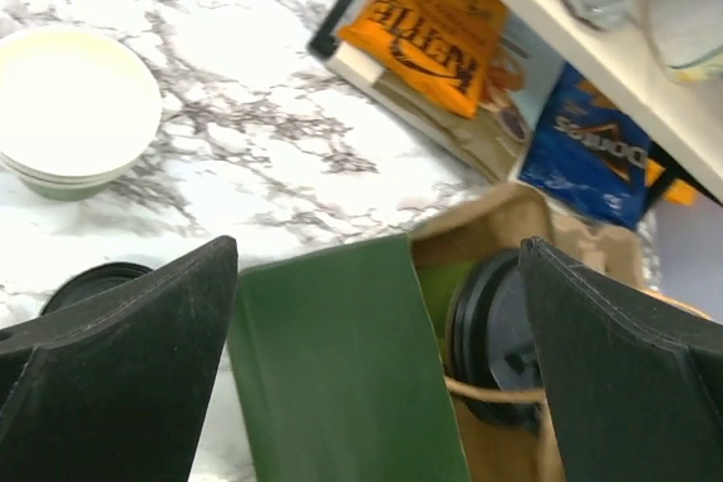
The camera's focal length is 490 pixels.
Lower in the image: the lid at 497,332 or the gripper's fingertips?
the lid at 497,332
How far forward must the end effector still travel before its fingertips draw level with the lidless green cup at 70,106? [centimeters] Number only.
12.5
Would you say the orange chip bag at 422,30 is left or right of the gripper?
right
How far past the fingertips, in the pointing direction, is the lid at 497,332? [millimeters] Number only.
13
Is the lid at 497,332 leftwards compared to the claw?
no
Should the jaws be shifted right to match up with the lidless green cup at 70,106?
no
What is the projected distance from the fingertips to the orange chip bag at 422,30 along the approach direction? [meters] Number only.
0.388
